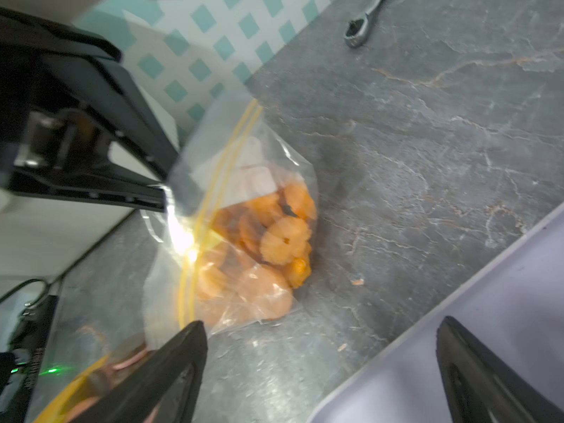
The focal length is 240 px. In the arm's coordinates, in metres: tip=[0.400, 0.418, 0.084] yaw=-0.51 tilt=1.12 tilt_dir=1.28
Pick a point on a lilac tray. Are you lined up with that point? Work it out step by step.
Lilac tray: at (562, 304)
Going straight down, the gripper lands at: (364, 355)
Gap right in the picture ≈ 0.103 m
Gap up in the picture ≈ 0.017 m
Picture right, in the arm's axes = (cos(yaw), sin(yaw)) = (cos(-0.51), sin(-0.51)) = (0.873, -0.488)
Picture up, in the arm's axes = (-sin(yaw), cos(yaw)) = (0.488, 0.873)
Move = gap right × picture right + gap up × picture up = 0.103 × (0.873, -0.488) + 0.017 × (0.488, 0.873) = (0.098, -0.035) m
Goal = tip + move = (0.400, 0.418) + (0.098, -0.035) = (0.498, 0.383) m
Length of the move = √(0.098² + (-0.035)²) = 0.104 m
Lined up (within 0.02 m)? 0.104 ≥ 0.02, so no
